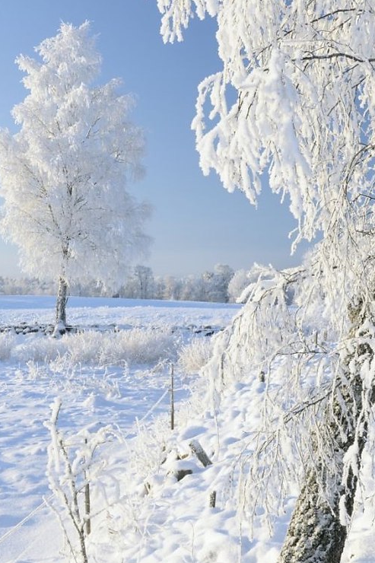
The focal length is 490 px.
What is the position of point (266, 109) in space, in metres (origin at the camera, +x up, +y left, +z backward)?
(0.60, -0.28, -1.72)

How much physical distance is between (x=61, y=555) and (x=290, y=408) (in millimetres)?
2393

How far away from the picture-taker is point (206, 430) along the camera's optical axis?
6.28 meters

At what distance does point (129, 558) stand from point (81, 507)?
1.46 meters

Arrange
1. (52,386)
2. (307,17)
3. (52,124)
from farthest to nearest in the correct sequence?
(52,124)
(52,386)
(307,17)

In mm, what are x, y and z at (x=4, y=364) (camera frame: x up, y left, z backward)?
(-2010, 4399, -11530)

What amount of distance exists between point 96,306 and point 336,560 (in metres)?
23.2

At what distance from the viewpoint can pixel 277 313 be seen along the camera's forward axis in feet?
9.10

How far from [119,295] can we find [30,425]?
5220cm

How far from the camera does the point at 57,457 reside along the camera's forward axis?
2.23 metres

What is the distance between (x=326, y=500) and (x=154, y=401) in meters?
6.63

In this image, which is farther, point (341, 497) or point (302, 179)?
point (341, 497)

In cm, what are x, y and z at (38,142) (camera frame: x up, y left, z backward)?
(449, 484, -1571)

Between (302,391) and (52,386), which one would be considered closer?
(302,391)

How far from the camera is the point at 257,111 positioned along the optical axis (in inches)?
65.8

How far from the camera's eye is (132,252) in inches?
669

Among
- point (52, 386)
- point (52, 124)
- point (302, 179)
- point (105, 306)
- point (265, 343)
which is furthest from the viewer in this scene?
point (105, 306)

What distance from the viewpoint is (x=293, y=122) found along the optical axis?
1.66m

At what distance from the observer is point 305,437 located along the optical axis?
2.54 meters

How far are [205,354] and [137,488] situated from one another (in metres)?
6.42

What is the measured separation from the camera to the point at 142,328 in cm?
1596

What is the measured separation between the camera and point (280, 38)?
2.22 metres

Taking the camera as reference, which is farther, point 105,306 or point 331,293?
point 105,306
